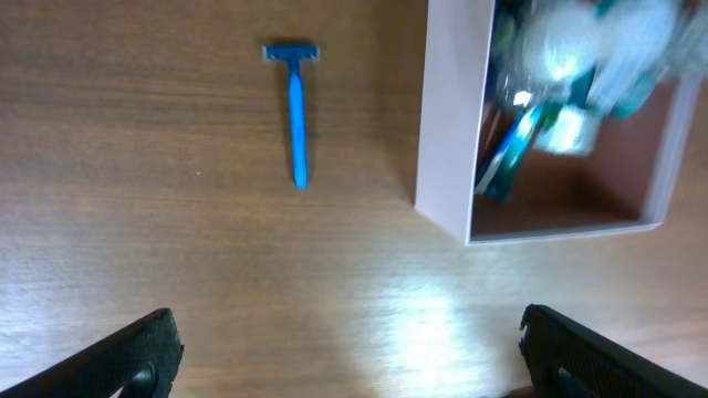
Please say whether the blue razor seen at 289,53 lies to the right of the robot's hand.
No.
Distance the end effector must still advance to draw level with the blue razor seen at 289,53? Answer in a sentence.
Ignoring sideways offset, the blue razor seen at 289,53 is ahead of the fingertips along the gripper's pointing direction by 9.0 in.
